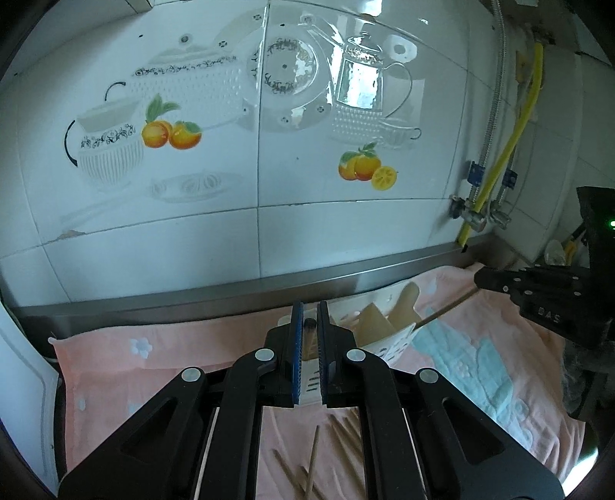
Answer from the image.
Prompt: Measure the spot at (213, 142) to the spot at (278, 372), straight line. [cm]
Response: 22.4

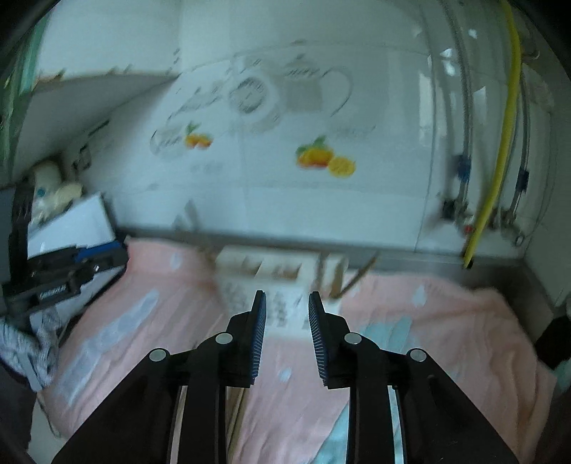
Prompt: Measure the spot at (168, 121) to the spot at (142, 94), straight line. [cm]
Response: 12.1

